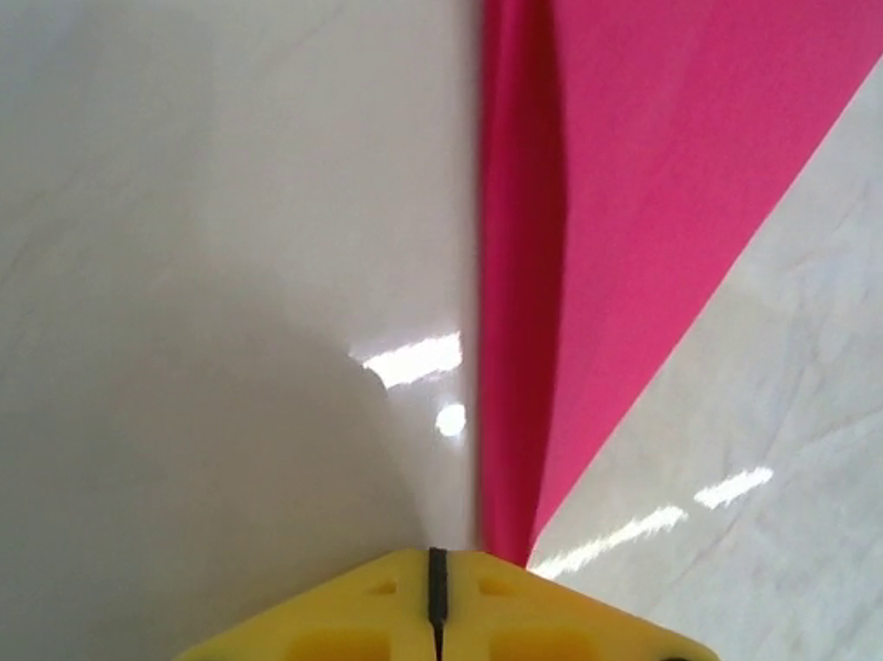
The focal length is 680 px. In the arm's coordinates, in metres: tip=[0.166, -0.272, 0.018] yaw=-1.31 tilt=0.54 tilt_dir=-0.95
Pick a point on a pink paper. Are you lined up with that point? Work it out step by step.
Pink paper: pixel (676, 56)
Spot straight below the gripper: (423, 571)
Error right in the image ≈ 0.036 m
Error up in the image ≈ 0.070 m
Image right, in the arm's axes = (cos(yaw), sin(yaw)) = (cos(-1.31), sin(-1.31)) = (0.258, -0.966)
Image up, in the arm's axes = (-sin(yaw), cos(yaw)) = (0.966, 0.258)
Move = error right × image right + error up × image up = 0.036 × (0.258, -0.966) + 0.070 × (0.966, 0.258) = (0.077, -0.017) m
Goal = tip + move = (0.166, -0.272) + (0.077, -0.017) = (0.243, -0.289) m
Distance to move = √(0.077² + (-0.017)²) = 0.079 m
Lined up (within 0.02 m)? 0.079 ≥ 0.02, so no
